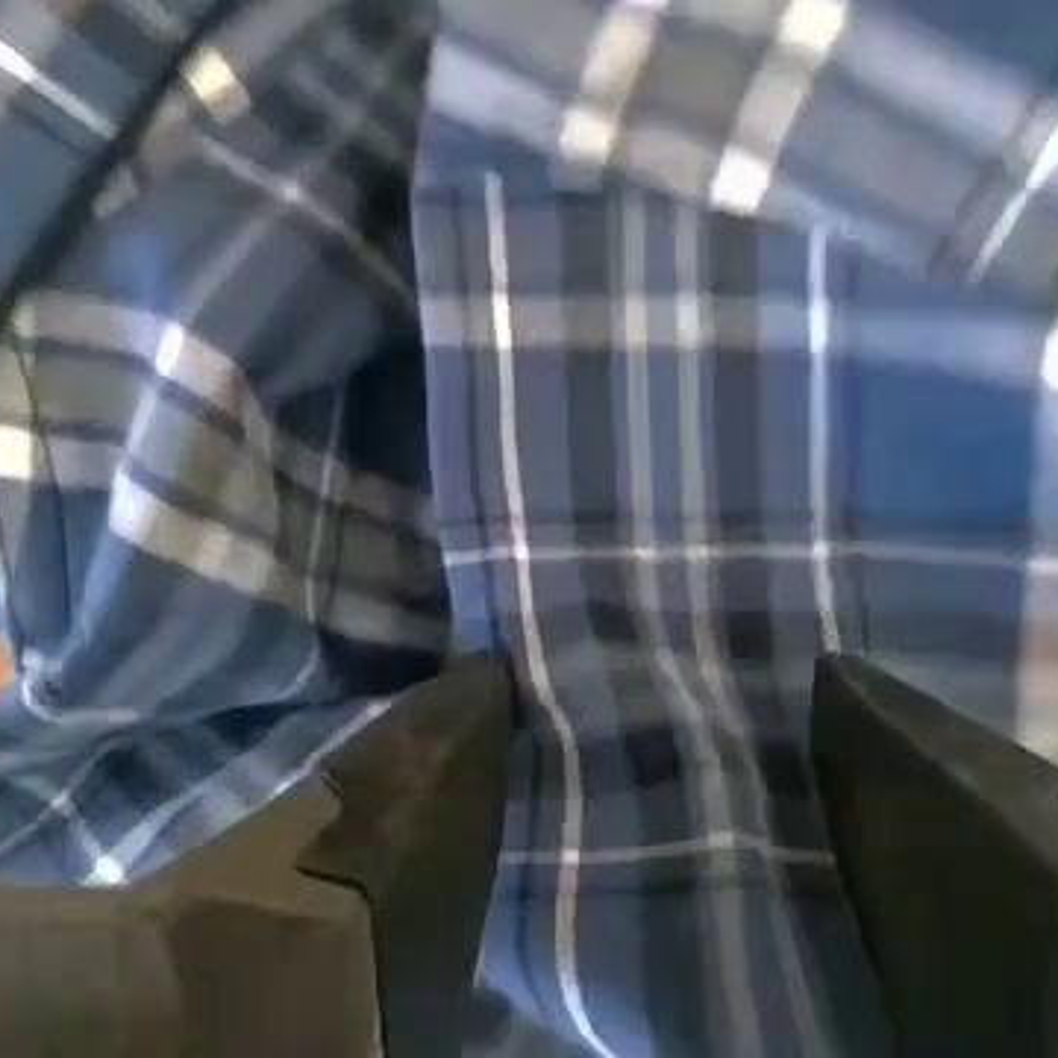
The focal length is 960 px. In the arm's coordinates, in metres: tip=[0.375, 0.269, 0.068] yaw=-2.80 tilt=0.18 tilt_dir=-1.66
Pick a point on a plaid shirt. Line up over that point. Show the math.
Plaid shirt: at (653, 342)
Where the gripper would land: (674, 704)
Gap right in the picture ≈ -0.001 m
Gap up in the picture ≈ 0.041 m
Picture right, in the arm's axes = (cos(yaw), sin(yaw)) = (cos(-2.80), sin(-2.80)) = (-0.942, -0.335)
Picture up, in the arm's axes = (-sin(yaw), cos(yaw)) = (0.335, -0.942)
Move = gap right × picture right + gap up × picture up = -0.001 × (-0.942, -0.335) + 0.041 × (0.335, -0.942) = (0.015, -0.038) m
Goal = tip + move = (0.375, 0.269) + (0.015, -0.038) = (0.390, 0.231) m
Distance to move = √(0.015² + (-0.038)²) = 0.041 m
Lined up before moving (within 0.02 m)? 0.041 ≥ 0.02, so no
